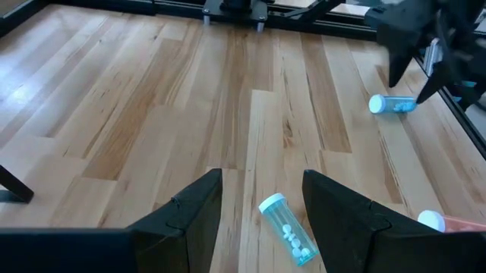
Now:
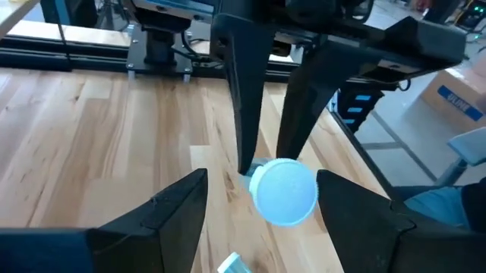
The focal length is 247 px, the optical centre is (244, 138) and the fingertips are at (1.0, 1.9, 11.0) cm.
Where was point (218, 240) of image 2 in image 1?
[265, 179]
